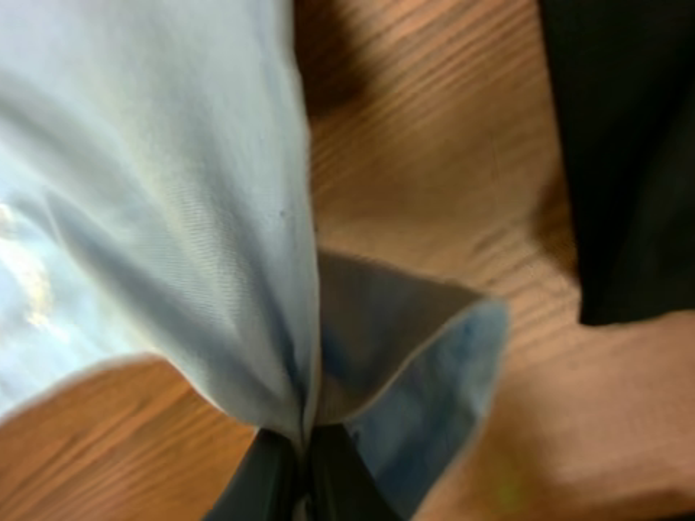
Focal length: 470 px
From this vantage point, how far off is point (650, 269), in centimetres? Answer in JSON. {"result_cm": 19.1}
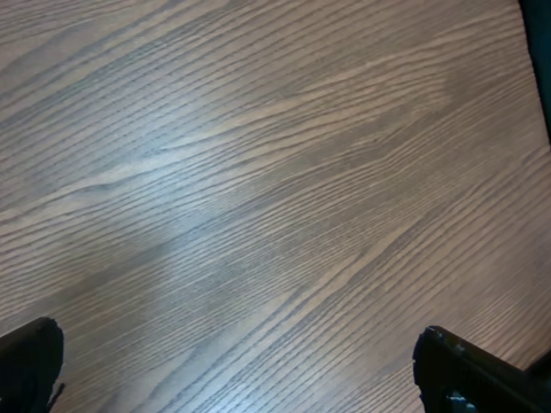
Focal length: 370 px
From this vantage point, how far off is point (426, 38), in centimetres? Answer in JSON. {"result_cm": 41.2}
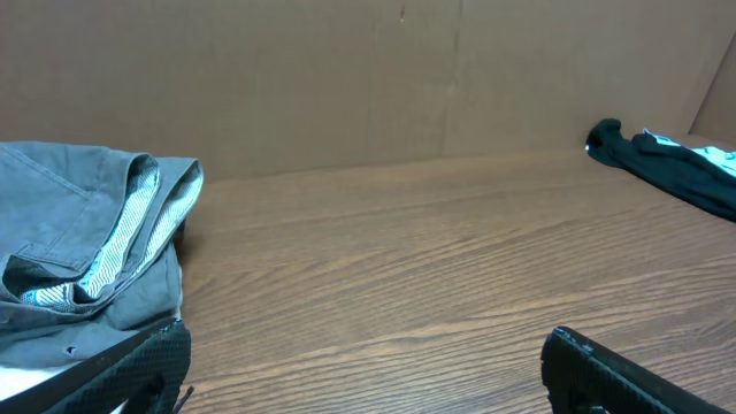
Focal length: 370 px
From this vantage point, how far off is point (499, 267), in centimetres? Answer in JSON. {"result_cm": 41.0}
